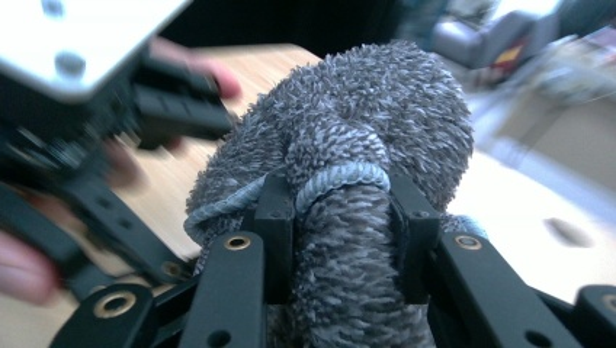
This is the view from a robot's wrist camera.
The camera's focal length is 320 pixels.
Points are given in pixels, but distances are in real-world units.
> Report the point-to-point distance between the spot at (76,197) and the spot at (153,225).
Somewhere around 0.155 m.
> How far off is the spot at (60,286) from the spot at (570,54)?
I'd say 1.669 m.
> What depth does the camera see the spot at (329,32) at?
It's about 1.521 m away.
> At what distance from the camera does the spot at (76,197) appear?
0.101 m.
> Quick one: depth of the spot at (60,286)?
Depth: 0.097 m.
